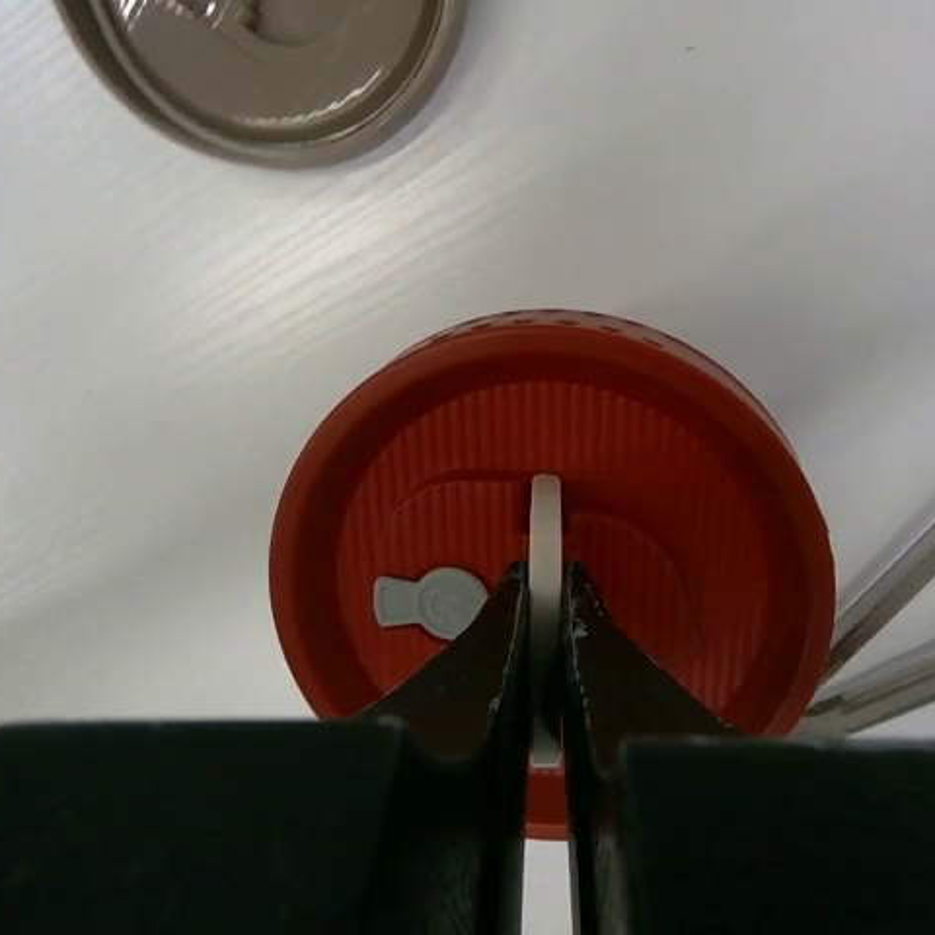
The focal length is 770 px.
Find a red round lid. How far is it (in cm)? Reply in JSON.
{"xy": [696, 530], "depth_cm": 16.2}
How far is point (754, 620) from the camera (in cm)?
16.8
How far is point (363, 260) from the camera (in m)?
0.244
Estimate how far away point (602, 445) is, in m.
0.157
